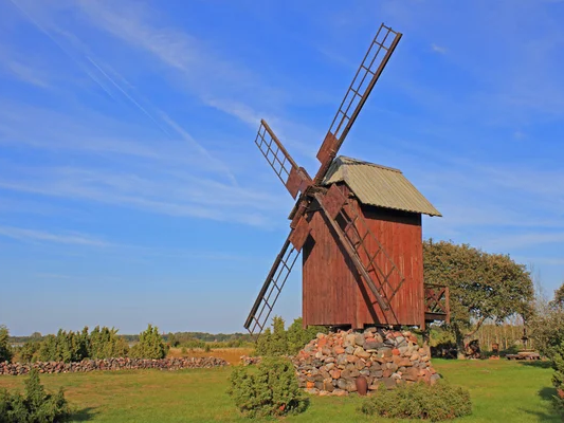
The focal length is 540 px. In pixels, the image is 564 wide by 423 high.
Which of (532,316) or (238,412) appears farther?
(532,316)

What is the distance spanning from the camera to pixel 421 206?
2099cm

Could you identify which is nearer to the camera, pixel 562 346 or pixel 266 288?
pixel 562 346

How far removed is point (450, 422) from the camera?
13362 millimetres

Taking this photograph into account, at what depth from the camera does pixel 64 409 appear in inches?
527

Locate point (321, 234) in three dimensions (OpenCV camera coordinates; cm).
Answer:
(150, 87, 2075)

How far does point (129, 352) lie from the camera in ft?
106

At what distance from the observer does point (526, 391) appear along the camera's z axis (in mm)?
18673

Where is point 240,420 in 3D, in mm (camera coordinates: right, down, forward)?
(-1058, 5376, 14035)

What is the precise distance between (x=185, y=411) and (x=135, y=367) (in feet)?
50.5

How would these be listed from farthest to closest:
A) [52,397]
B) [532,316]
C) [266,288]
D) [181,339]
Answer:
[181,339]
[532,316]
[266,288]
[52,397]

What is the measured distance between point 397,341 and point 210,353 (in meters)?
22.9

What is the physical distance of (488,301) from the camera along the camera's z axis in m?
36.7

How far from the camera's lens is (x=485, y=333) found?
57.6m

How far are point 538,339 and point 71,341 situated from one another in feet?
85.4

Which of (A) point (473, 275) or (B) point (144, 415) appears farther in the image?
(A) point (473, 275)

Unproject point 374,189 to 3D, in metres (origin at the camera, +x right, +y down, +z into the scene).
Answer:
(3.41, -0.80, 20.10)

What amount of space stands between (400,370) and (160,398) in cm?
823

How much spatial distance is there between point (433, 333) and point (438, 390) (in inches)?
1588

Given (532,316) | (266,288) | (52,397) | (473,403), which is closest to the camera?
(52,397)

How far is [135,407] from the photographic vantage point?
16.5 m

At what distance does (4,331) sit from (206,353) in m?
14.4

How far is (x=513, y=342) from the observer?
1992 inches
